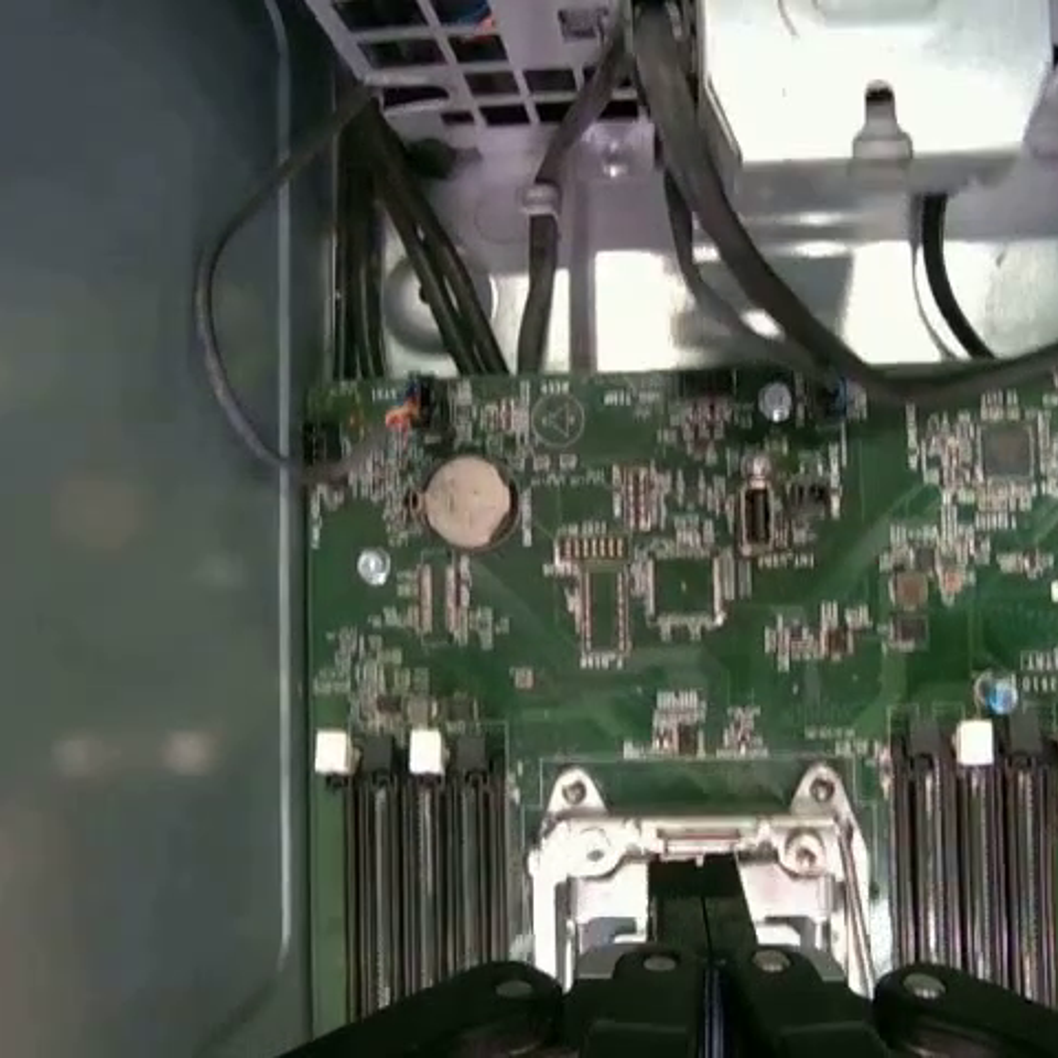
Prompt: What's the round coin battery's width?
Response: 2.2 cm.

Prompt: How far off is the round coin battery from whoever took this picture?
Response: 19.8 cm.

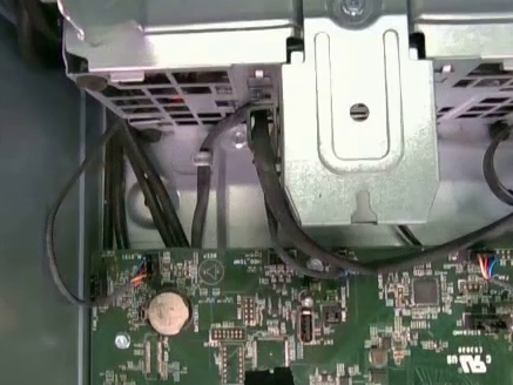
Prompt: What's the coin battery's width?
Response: 2.0 cm.

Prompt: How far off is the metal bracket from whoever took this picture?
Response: 14.7 cm.

